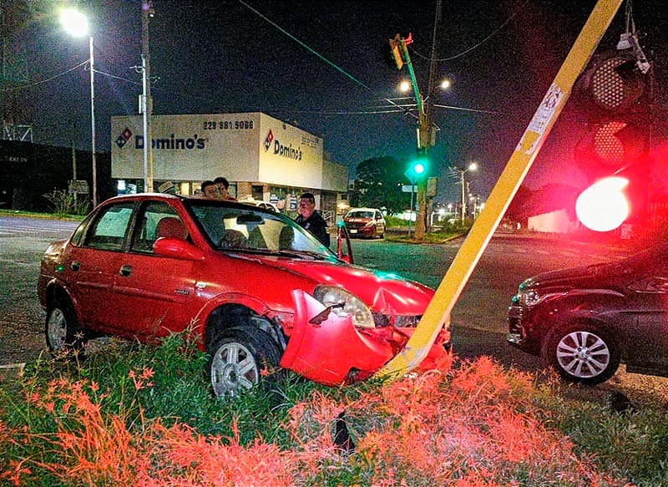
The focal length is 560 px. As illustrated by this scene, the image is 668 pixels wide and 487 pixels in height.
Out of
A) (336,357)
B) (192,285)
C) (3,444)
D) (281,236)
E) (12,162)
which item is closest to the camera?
(3,444)

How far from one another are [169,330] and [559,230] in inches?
2645

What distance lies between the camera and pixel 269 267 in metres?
4.21

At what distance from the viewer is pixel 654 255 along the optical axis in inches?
217

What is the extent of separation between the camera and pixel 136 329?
4875 millimetres

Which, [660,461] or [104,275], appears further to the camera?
[104,275]

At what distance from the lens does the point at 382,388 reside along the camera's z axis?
373cm

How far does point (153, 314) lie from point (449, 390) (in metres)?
2.51

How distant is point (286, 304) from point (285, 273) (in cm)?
28

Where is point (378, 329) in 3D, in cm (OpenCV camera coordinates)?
(33, 63, 413)

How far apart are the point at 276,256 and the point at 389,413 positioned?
197 cm

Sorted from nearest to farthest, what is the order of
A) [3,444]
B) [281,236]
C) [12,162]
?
[3,444] < [281,236] < [12,162]

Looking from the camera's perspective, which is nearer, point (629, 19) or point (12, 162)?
point (629, 19)

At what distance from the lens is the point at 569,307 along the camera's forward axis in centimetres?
572

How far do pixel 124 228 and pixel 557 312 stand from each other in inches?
174

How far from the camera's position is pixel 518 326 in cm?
617

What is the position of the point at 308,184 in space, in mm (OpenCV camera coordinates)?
(-1948, -4535, 43031)

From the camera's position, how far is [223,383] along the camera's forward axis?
412 cm

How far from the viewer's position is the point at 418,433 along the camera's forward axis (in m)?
3.25

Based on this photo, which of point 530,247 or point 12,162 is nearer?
point 530,247

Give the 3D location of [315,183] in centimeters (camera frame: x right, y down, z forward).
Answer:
(-150, -479, 4481)

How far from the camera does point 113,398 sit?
3.63m

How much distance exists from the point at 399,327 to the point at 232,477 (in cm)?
198
